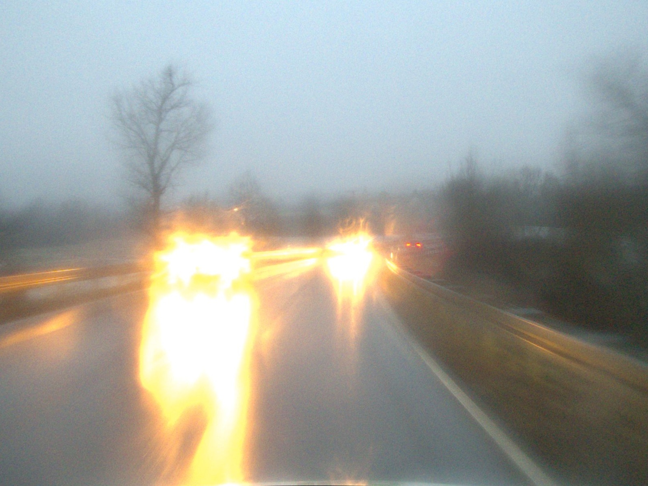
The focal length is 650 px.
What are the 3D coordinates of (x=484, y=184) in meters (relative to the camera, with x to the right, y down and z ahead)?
(9.36, -3.24, 38.27)

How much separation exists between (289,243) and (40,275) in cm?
3624

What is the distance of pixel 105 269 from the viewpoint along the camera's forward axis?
56.0 feet

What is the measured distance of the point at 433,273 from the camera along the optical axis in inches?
609

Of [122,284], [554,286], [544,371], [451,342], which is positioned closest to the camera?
[544,371]

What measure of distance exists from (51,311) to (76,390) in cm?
757

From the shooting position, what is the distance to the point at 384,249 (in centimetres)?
2517

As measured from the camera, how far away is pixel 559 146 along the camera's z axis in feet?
44.5

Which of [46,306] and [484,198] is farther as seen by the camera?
[484,198]

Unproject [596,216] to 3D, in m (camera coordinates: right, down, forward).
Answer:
(5.43, -0.51, 13.11)

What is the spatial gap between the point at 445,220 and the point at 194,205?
63.7 ft

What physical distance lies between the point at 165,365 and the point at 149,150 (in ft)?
196

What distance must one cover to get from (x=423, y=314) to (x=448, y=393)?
23.5 feet

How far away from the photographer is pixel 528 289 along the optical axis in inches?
601

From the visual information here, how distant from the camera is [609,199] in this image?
11.6 meters

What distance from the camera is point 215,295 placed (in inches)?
756

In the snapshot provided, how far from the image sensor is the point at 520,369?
810 centimetres

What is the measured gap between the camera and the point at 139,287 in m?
20.4

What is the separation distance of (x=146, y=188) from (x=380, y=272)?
4422cm

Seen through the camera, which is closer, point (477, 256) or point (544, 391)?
point (544, 391)

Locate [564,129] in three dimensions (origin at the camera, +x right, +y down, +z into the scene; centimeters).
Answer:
(496, -223, 1354)

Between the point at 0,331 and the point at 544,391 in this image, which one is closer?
the point at 544,391

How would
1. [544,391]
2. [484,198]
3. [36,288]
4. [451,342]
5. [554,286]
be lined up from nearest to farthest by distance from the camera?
[544,391], [451,342], [36,288], [554,286], [484,198]
